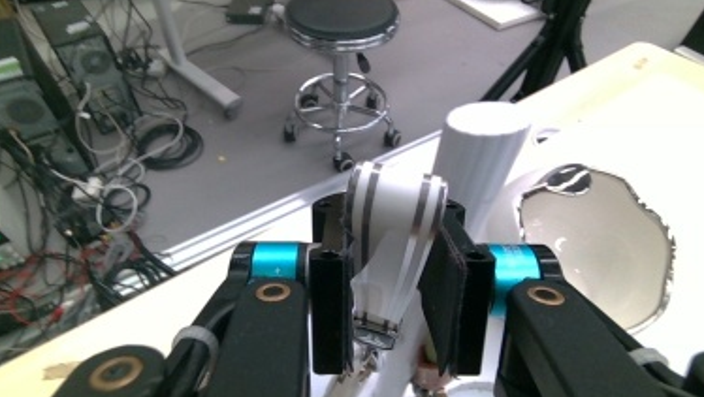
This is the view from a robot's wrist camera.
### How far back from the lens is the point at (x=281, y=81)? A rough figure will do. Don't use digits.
One hundred sixty-eight centimetres

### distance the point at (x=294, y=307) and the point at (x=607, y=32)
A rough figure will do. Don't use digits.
Two hundred fifty centimetres

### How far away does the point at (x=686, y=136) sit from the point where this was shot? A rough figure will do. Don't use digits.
Fifty-one centimetres

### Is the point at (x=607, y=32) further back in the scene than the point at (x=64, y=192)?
Yes

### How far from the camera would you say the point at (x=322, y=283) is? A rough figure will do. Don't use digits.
Eight centimetres

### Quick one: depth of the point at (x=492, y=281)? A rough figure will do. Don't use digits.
Eight centimetres

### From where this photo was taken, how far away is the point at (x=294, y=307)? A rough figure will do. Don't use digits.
Seven centimetres

